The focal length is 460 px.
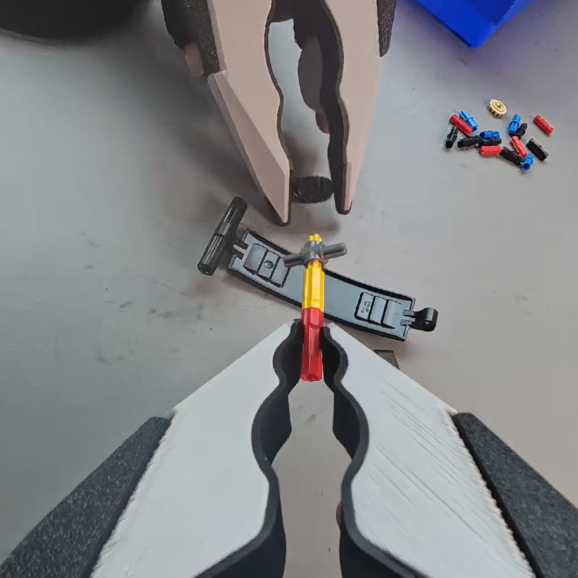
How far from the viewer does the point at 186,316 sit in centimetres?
19.0

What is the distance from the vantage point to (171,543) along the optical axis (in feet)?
0.212

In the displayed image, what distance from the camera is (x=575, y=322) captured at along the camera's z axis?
9.72 inches

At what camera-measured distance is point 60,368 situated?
6.55 inches

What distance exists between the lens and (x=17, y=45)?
0.244 meters

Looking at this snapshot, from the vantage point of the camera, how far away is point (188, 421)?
9.2 centimetres

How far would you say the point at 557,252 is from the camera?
27.3 centimetres

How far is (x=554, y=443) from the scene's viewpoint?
201 millimetres
